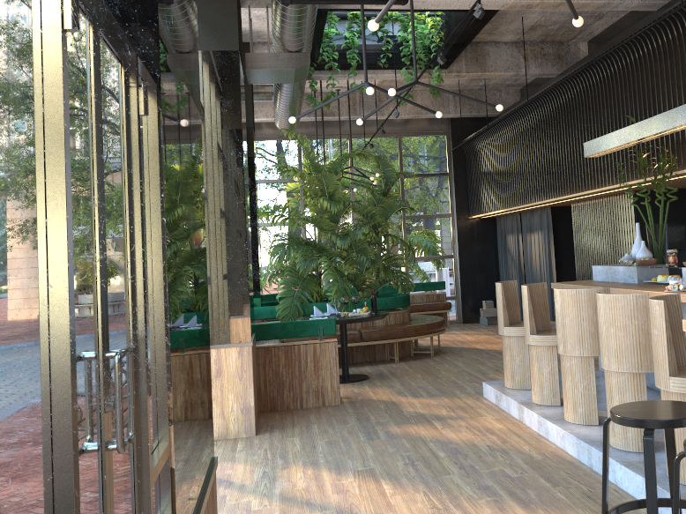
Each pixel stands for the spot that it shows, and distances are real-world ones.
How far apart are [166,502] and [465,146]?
1368cm

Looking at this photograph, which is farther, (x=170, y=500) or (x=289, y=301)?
(x=289, y=301)

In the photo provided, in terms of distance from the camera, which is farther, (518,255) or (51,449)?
(518,255)

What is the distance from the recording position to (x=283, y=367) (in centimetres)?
784

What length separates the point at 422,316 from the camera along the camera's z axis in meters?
11.9

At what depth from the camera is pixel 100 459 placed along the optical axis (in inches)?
73.2

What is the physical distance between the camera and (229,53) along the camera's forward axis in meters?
6.81

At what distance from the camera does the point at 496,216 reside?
14739mm

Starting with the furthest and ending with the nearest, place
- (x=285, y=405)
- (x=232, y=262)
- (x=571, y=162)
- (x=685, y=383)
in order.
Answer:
(x=571, y=162) → (x=285, y=405) → (x=232, y=262) → (x=685, y=383)

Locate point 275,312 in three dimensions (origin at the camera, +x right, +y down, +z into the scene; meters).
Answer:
(-0.87, 0.73, 10.70)

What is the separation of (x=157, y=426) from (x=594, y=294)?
13.7ft

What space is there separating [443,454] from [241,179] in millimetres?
2855

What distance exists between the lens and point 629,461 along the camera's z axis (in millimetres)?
4529

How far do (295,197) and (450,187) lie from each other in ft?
9.84

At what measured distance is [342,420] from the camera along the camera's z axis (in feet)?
23.5

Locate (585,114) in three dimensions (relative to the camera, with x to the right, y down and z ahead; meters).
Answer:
(2.91, -1.72, 9.08)

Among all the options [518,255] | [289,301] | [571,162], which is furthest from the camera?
[518,255]

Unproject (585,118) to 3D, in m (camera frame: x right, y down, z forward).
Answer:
(2.91, -1.66, 9.08)

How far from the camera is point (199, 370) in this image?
2.50 m

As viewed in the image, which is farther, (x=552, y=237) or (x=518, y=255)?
(x=518, y=255)

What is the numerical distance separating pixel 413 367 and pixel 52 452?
27.3 feet

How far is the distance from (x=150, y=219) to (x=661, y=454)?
3.83m

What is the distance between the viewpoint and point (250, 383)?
268 inches
